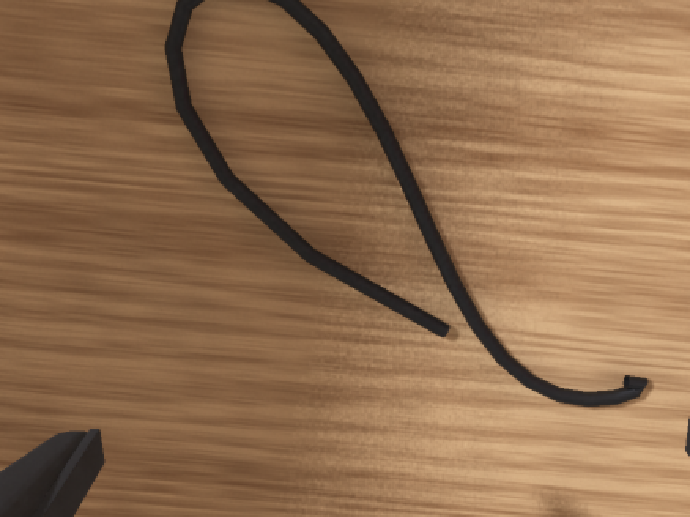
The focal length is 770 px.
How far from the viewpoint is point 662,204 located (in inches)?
8.17

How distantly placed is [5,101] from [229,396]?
102mm

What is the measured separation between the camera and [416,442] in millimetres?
234

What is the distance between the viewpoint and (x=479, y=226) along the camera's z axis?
0.691 ft

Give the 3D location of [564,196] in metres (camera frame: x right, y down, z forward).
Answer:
(0.059, -0.017, 0.207)

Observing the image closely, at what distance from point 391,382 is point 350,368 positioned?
0.01m

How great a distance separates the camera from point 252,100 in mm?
201

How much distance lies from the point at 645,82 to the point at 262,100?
99mm

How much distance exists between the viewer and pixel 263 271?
0.711 ft

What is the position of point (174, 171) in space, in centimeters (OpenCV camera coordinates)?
(-4.6, -2.3, 20.7)

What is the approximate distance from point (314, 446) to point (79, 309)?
8.0 centimetres

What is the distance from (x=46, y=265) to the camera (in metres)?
0.22

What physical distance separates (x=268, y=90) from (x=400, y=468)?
0.395ft

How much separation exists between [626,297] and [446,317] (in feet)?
0.17

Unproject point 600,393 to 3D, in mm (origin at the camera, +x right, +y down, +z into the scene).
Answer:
(75, 39, 224)

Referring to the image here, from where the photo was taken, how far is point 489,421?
0.23 m

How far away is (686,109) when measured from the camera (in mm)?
199

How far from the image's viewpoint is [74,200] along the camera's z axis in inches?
8.30
